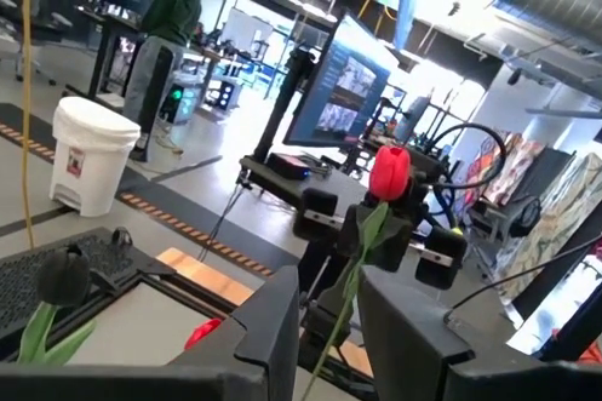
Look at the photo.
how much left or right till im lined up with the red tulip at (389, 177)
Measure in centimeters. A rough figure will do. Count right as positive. 7
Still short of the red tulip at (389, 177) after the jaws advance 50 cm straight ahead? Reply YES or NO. NO
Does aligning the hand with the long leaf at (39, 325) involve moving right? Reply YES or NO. NO
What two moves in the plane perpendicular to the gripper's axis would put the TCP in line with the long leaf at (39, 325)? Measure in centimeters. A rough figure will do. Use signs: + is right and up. (-20, -12)
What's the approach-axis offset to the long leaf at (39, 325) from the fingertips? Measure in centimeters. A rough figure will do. 15
